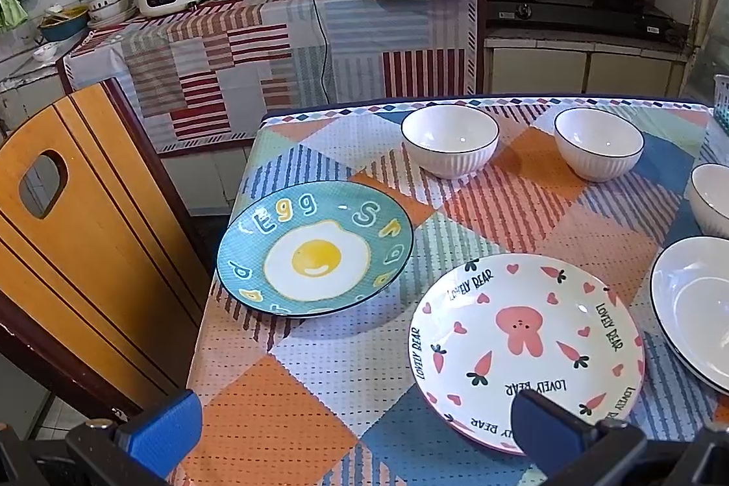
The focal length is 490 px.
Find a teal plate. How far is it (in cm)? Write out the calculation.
Location: (318, 247)
Edges: (217, 265), (413, 232)
Size in the image = √((413 − 217)² + (265 − 232)²) = 199 px
Physical size ≈ 19.7 cm
Depth = focal length × physical size ÷ size in the image = 490 × 19.7 ÷ 199 = 48.5 cm
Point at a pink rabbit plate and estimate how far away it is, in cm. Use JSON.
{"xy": [502, 326], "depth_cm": 40.8}
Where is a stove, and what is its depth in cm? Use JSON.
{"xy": [548, 4], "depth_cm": 122.9}
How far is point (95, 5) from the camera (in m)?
1.383
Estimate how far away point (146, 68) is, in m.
1.326
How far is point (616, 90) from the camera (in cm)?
134.1
